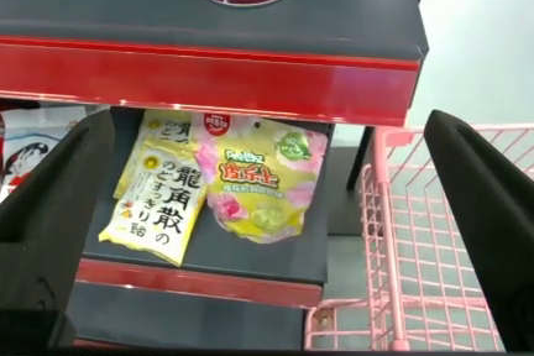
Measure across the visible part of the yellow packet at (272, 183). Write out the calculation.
Actual span ≈ 15.1 cm
Opposite edges: (199, 164), (313, 194)
Apparent span = sqrt((313 - 199)^2 + (194 - 164)^2) = 118 px
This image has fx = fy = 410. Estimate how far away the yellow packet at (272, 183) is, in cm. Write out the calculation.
Depth = focal length * actual span / apparent span = 410 * 15.1 / 118 = 52.5 cm
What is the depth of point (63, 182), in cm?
9.3
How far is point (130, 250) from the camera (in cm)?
60.1
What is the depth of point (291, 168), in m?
0.485
